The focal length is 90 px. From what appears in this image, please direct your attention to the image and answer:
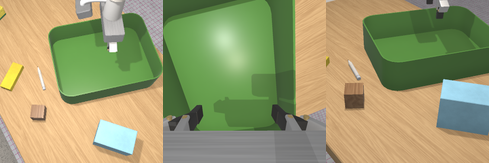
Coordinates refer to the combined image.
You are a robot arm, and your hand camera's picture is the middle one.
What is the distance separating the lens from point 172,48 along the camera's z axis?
0.187 metres

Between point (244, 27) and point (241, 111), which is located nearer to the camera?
point (244, 27)

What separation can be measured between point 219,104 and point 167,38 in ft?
0.628

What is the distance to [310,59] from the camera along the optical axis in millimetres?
216

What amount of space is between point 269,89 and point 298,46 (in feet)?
0.364

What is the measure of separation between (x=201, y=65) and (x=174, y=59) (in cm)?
6.4

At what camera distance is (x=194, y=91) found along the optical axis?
0.217 meters

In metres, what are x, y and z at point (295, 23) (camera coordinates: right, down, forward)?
(0.101, -0.117, 0.193)

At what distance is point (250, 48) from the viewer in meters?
0.197

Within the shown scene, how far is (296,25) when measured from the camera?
0.194 meters

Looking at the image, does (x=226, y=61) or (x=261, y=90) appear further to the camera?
(x=261, y=90)

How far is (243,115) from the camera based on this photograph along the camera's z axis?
0.796 feet

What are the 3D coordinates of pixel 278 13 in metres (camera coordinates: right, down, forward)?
(0.055, -0.112, 0.156)

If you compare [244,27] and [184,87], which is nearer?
[244,27]

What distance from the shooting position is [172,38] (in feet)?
0.594

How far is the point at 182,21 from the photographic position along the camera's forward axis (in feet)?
0.572

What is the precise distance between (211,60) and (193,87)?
0.272 feet
